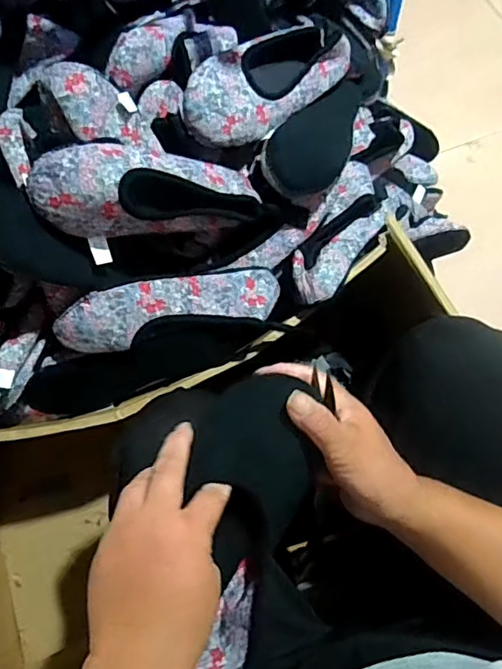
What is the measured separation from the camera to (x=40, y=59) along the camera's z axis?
702 mm

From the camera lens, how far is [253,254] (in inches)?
25.80

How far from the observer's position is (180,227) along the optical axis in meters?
0.602

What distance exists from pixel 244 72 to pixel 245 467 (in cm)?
47.7

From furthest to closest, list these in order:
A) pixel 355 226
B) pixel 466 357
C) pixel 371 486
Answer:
pixel 355 226 > pixel 466 357 > pixel 371 486

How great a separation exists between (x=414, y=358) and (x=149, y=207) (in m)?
0.314

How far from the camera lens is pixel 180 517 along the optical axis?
1.061 feet

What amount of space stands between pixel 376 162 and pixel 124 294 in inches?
16.70

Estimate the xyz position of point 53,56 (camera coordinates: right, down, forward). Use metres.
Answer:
(-0.262, -0.368, 0.703)

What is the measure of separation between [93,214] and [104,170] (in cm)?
4.5

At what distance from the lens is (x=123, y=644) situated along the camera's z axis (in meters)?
0.296

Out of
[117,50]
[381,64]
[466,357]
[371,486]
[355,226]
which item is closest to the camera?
[371,486]

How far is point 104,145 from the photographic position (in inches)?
21.65

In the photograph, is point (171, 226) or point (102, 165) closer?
point (102, 165)

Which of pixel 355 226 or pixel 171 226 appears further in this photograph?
pixel 355 226

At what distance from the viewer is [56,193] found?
0.522 m

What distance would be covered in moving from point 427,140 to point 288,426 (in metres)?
0.844

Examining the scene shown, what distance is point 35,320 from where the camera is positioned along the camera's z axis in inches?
24.33

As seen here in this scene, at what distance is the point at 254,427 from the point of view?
374mm

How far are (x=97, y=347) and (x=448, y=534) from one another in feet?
1.318

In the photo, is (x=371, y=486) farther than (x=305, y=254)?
No

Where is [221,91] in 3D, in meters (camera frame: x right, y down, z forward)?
(-0.034, -0.282, 0.616)

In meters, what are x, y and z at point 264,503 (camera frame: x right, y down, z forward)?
(0.009, 0.120, 0.377)
